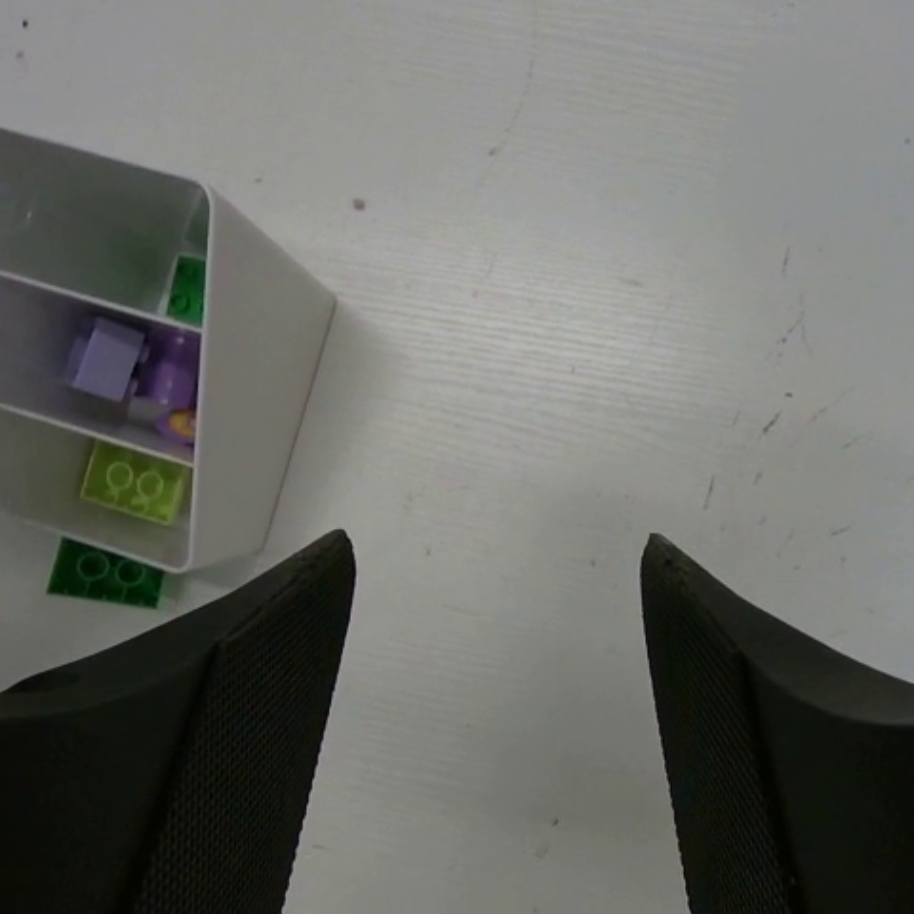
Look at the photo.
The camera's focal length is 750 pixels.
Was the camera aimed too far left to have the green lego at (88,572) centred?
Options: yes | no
no
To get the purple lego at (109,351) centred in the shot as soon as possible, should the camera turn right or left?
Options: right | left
left
